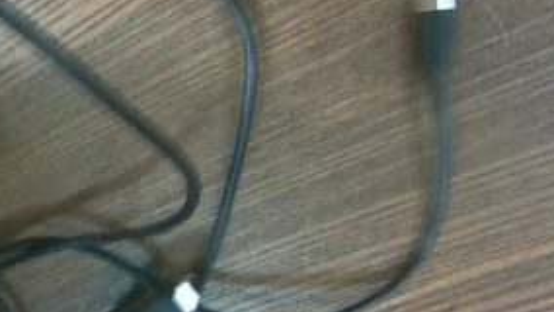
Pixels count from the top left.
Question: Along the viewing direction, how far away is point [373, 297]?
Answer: approximately 21.2 centimetres

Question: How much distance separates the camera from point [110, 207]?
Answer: approximately 20.7 centimetres

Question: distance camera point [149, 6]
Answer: approximately 18.8 centimetres

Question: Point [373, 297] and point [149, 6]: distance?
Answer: approximately 11.5 centimetres

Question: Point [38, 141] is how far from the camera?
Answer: approximately 20.2 centimetres

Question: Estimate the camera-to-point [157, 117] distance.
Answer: approximately 19.8 centimetres

